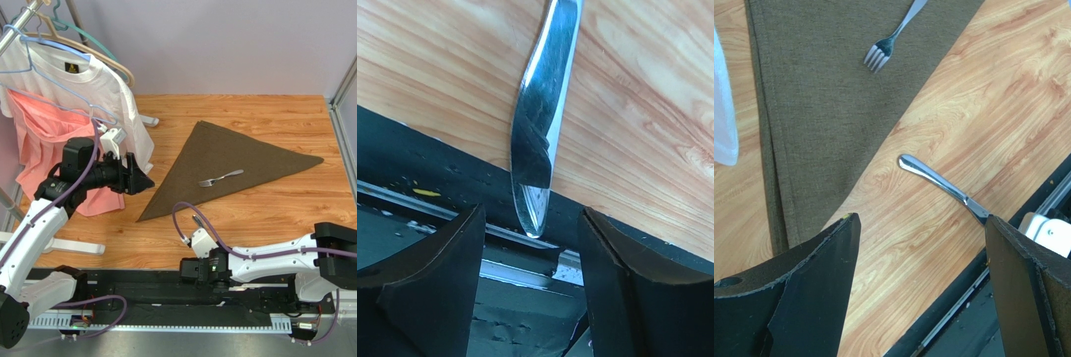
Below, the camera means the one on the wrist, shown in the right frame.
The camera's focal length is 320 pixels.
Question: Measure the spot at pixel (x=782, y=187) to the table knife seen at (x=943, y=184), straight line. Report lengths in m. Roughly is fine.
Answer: 0.20 metres

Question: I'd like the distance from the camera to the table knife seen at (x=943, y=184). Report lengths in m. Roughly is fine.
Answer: 0.42 metres

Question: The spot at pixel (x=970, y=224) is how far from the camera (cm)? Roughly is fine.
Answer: 43 centimetres

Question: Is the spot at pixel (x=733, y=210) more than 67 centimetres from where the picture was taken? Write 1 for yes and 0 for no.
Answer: 0

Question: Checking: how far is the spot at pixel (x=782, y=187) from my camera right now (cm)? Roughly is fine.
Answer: 32 centimetres

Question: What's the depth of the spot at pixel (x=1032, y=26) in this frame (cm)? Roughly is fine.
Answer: 55 centimetres

